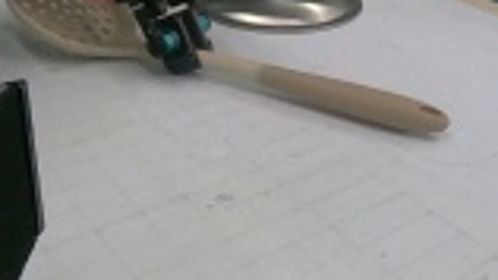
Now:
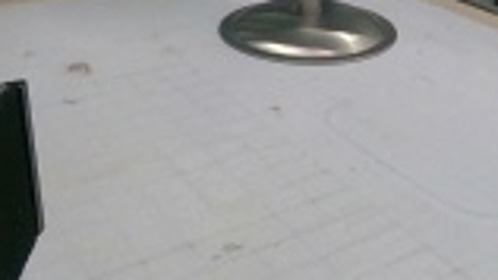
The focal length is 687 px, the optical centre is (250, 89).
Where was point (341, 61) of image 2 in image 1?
[311, 29]
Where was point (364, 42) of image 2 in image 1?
[331, 12]
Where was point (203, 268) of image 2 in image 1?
[199, 217]
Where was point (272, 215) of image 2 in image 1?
[259, 168]
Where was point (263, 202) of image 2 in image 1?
[249, 158]
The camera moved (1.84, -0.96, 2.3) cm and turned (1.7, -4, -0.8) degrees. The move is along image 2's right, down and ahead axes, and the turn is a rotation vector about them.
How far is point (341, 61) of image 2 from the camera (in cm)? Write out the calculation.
Match in image 1: (311, 29)
Lens distortion: small
Without the rotation = (311, 29) rotated by (-1.7, 4, 0.8) degrees = (360, 50)
Shift in x = 360 - 341 = 19 px
Pixels from centre = 360 - 250 = 110 px
Depth = (focal length · move right - pixels from centre · move ahead) / shift = (687 · 1.84 - 110 · 2.3) / 19 = (1264.08 - 253) / 19 = 1011.08 / 19 = 53.2 cm
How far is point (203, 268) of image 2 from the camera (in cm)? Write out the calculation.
Match in image 1: (199, 217)
Lens distortion: small
Without the rotation = (199, 217) rotated by (-1.7, 4, 0.8) degrees = (245, 237)
Shift in x = 245 - 203 = 42 px
Pixels from centre = 245 - 250 = -5 px
Depth = (focal length · move right - pixels from centre · move ahead) / shift = (687 · 1.84 - (-5) · 2.3) / 42 = (1264.08 - (-11.5)) / 42 = 1275.58 / 42 = 30.4 cm
